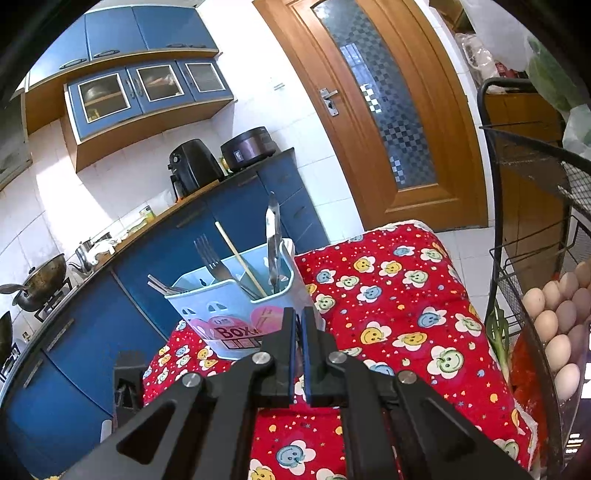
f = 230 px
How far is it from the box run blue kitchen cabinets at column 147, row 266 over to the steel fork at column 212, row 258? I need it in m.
0.566 m.
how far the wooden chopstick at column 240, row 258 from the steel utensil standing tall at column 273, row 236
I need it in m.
0.064 m.
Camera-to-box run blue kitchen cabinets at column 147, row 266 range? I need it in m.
0.650 m.
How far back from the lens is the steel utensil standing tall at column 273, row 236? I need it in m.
0.258 m.
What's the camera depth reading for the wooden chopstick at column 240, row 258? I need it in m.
0.293 m.
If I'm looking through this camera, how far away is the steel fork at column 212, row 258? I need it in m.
0.255 m.
